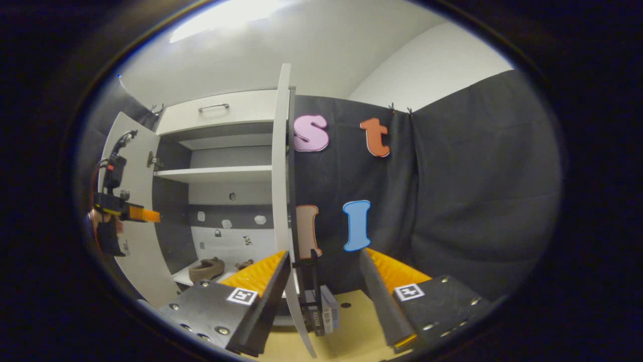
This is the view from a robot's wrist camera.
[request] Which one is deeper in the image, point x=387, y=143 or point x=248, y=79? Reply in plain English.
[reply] Point x=248, y=79 is farther.
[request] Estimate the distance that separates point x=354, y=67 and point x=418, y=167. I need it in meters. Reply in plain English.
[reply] Approximately 1.706 metres.
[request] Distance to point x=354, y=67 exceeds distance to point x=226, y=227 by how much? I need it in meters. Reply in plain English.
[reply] It's 0.907 metres farther away.
